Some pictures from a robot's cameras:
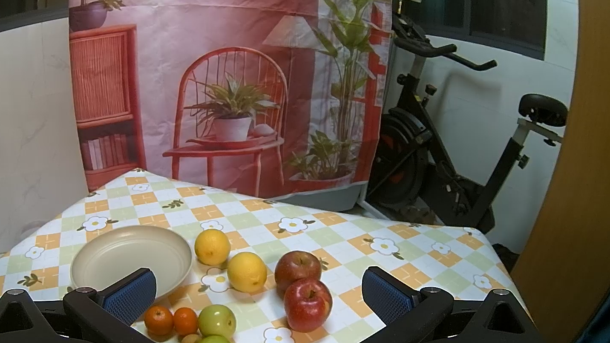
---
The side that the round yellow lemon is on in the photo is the left.
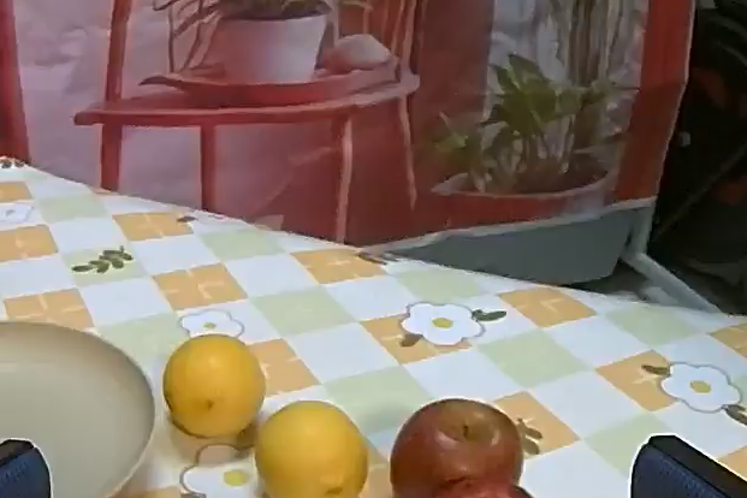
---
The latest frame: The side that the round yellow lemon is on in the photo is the left.
